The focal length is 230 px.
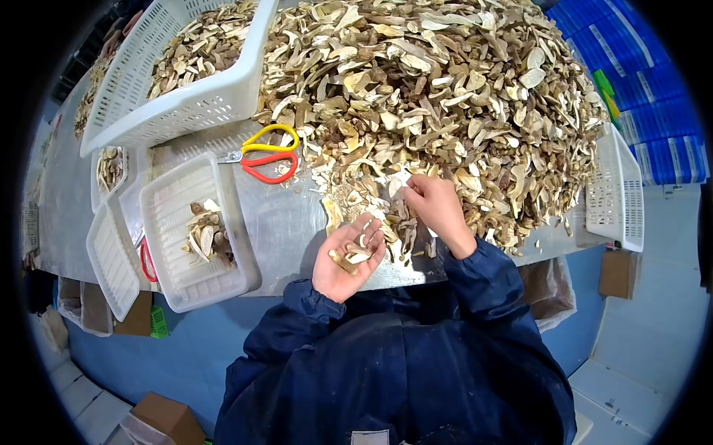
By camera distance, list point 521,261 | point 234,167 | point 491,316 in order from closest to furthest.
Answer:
point 491,316 < point 234,167 < point 521,261

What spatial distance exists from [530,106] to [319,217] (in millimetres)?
416

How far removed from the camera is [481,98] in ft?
0.889

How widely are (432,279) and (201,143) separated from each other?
21.19 inches

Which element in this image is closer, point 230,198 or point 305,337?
point 305,337

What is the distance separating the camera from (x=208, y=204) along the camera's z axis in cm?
33.9

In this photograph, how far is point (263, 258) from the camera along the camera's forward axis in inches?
14.80

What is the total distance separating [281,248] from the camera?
37.8 centimetres

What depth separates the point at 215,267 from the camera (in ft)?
1.175

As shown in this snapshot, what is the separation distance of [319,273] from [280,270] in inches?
4.11

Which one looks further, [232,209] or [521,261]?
[521,261]

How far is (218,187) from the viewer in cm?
32.6

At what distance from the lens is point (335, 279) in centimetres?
32.4

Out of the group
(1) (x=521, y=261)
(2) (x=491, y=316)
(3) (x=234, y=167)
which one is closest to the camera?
(2) (x=491, y=316)

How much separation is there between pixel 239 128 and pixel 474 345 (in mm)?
529

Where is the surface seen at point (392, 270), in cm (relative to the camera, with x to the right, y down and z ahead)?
(4.3, 6.3, 41.1)

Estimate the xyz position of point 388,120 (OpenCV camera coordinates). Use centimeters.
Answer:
(3.2, -18.2, 32.8)

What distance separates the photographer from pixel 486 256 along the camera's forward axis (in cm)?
29.8

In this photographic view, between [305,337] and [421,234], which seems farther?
[421,234]

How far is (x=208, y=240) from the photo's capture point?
1.048 ft

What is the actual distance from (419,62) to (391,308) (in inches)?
16.85

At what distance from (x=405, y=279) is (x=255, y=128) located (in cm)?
40.2

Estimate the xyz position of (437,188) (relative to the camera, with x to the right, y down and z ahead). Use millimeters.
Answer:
(96, -66, 305)
